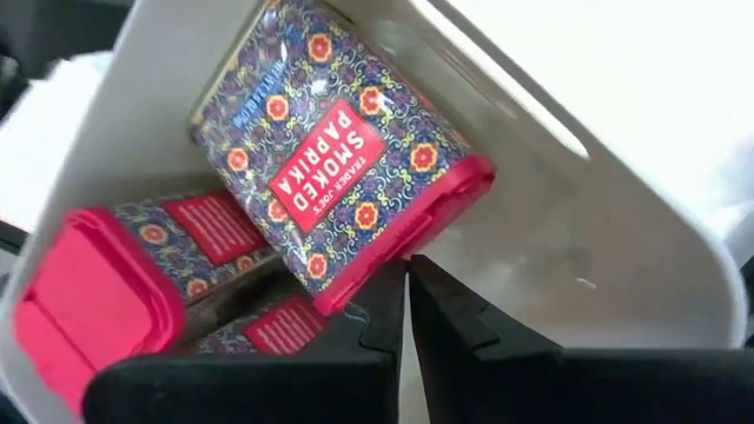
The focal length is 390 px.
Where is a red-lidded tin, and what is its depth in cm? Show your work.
Location: (351, 171)
Endpoints: (246, 211), (400, 75)
Size in pixels = √((400 - 246)² + (211 - 75)²) = 205 px
Real size ≈ 6.2 cm
Depth = focal length × real size / size in pixels = 390 × 6.2 / 205 = 11.8 cm
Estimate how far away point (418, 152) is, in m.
0.11
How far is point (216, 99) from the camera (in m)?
0.12
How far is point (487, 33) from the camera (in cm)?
15.4
